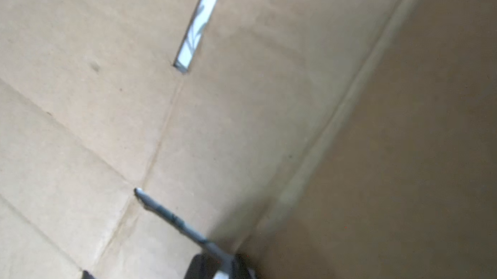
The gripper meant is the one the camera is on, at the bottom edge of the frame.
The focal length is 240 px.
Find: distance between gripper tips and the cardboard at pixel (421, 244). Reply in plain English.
The cardboard at pixel (421, 244) sits 7.0 cm from the gripper's fingertips.
